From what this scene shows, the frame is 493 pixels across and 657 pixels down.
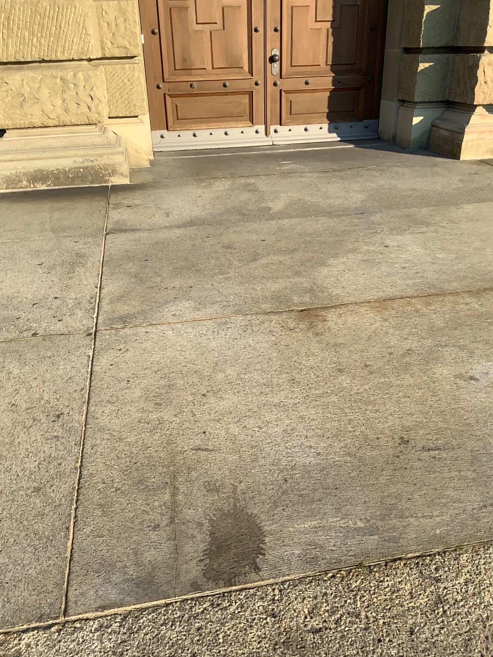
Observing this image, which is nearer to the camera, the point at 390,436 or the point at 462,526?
the point at 462,526

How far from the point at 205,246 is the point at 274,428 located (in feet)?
5.79

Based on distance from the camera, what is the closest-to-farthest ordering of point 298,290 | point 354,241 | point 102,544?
point 102,544 < point 298,290 < point 354,241

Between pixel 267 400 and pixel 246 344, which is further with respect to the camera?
pixel 246 344

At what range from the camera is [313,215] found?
387 cm

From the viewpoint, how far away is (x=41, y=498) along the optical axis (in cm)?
152

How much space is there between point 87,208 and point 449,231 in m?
2.59

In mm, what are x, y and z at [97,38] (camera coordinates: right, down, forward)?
(-1214, -2324, 4477)

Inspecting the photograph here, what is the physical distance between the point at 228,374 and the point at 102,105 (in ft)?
11.5

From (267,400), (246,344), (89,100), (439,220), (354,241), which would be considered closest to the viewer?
(267,400)

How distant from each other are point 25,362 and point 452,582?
1.70 metres

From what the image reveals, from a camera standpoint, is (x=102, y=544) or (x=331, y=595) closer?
(x=331, y=595)

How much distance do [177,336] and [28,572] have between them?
3.90ft

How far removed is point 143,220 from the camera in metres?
3.77

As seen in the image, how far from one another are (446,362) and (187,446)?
1058mm

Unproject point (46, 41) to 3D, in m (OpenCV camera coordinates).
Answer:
(-1.60, -2.26, 4.39)

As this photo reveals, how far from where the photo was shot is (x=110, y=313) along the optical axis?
8.38ft

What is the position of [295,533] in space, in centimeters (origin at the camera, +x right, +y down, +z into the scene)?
(13, 54, 139)

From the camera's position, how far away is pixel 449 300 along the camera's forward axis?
102 inches

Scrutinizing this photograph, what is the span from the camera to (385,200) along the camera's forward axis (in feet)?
14.1

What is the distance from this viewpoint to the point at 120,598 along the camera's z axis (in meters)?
1.23

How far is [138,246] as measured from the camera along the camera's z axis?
3.33 metres

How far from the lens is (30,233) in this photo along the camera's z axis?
143 inches
